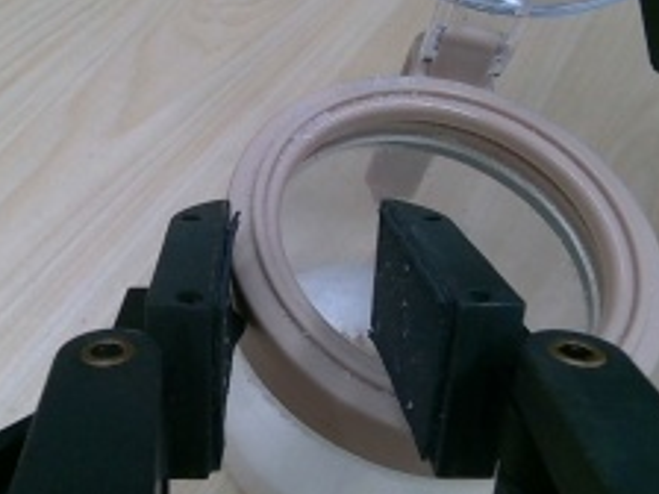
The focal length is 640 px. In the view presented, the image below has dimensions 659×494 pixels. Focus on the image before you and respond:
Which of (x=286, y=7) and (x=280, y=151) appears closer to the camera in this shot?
(x=280, y=151)

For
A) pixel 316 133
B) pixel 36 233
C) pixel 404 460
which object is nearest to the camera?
pixel 404 460

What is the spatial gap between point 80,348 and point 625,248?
0.279 feet

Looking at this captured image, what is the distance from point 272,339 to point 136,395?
30 mm

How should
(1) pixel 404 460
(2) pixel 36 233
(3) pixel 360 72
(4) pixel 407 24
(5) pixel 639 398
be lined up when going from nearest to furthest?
(5) pixel 639 398, (1) pixel 404 460, (2) pixel 36 233, (3) pixel 360 72, (4) pixel 407 24

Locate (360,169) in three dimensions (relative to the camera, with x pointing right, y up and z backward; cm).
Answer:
(0.6, 1.7, -14.2)

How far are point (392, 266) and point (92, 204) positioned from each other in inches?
5.83

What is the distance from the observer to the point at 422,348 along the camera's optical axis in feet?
0.286

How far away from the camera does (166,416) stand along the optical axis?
0.072m

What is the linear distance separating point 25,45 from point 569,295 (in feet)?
0.767

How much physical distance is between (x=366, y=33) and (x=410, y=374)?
0.234 m

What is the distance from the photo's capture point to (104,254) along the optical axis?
20.6 cm

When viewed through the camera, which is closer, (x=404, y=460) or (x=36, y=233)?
(x=404, y=460)

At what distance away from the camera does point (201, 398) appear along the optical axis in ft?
0.258

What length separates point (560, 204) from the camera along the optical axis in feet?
0.396

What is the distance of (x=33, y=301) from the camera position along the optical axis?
19.1cm

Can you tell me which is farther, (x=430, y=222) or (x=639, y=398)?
(x=430, y=222)

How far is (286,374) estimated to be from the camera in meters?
0.093

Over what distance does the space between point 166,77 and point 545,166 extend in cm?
18.1

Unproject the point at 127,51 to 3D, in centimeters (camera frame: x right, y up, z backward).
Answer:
(-8.5, 8.2, -26.2)

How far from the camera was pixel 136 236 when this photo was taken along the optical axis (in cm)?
21.2

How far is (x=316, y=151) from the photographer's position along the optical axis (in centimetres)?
12.3

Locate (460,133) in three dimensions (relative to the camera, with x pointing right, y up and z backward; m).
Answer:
(0.025, 0.022, -0.129)
